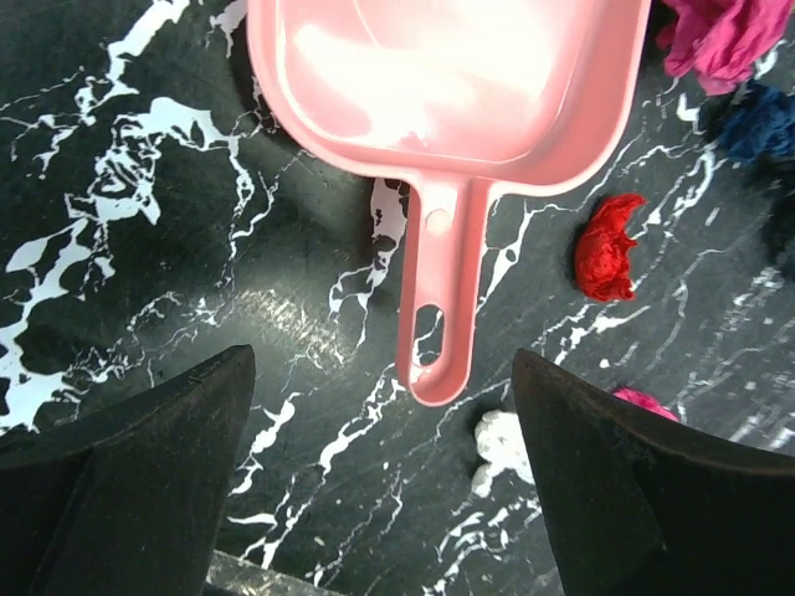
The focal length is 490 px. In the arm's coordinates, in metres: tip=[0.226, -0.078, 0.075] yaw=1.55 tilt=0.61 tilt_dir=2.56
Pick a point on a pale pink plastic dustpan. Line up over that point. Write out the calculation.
Pale pink plastic dustpan: pixel (470, 99)
Going straight down, the gripper lands at: (332, 295)
Gap right in the image ≈ 0.055 m
Gap up in the image ≈ 0.076 m
Image right, in the arm's axes = (cos(yaw), sin(yaw)) = (cos(1.55), sin(1.55)) = (0.021, 1.000)
Image up, in the arm's axes = (-sin(yaw), cos(yaw)) = (-1.000, 0.021)
Move = gap right × image right + gap up × image up = 0.055 × (0.021, 1.000) + 0.076 × (-1.000, 0.021) = (-0.075, 0.057) m
Goal = tip + move = (0.226, -0.078) + (-0.075, 0.057) = (0.151, -0.021) m
Distance to move = √((-0.075)² + 0.057²) = 0.094 m
Lined up before the move (within 0.02 m)? 0.094 ≥ 0.02, so no
